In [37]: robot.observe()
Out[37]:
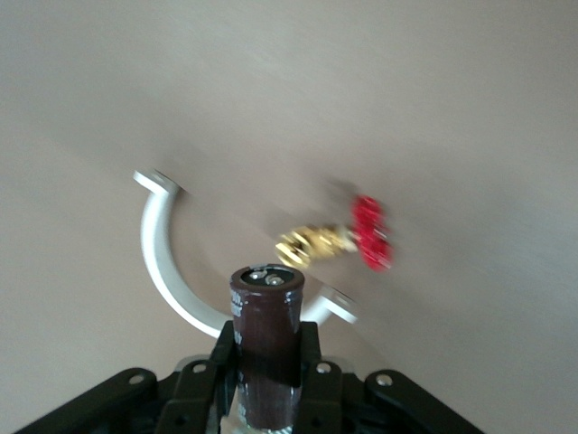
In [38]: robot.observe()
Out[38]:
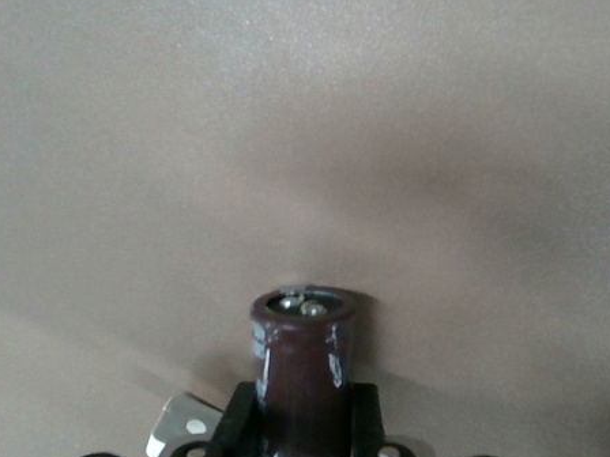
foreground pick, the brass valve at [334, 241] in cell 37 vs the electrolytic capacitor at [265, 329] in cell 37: the electrolytic capacitor
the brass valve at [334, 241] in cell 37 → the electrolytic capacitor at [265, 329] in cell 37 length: 129 millimeters
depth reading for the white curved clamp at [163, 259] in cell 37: 300 millimeters
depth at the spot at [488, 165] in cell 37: 244 millimeters
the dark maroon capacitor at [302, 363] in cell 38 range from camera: 140 millimeters
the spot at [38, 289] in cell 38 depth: 187 millimeters
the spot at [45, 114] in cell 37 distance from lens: 298 millimeters
